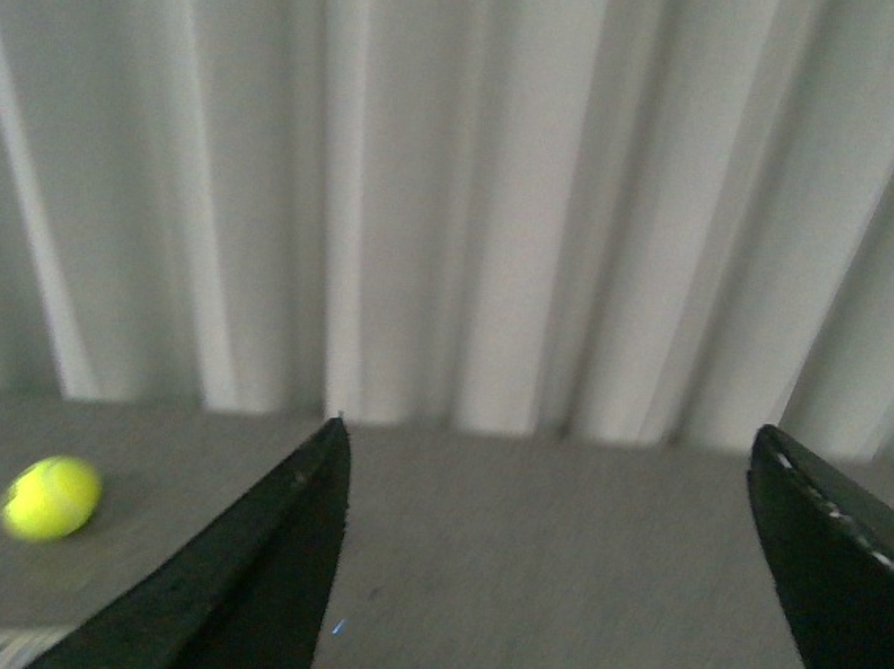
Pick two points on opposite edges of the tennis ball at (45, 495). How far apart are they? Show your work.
Real span: about 6.4 cm
Opposite edges: (23, 473), (77, 527)
Span in pixels = sqrt((77 - 23)^2 + (527 - 473)^2) = 76 px
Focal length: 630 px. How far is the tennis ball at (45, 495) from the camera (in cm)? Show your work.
Depth = focal length * real span / span in pixels = 630 * 6.4 / 76 = 53.1 cm
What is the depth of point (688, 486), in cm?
73.1
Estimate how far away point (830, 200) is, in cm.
62.1
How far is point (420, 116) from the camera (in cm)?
56.6
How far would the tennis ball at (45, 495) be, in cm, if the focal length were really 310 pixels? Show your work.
Depth = focal length * real span / span in pixels = 310 * 6.4 / 76 = 26.1 cm
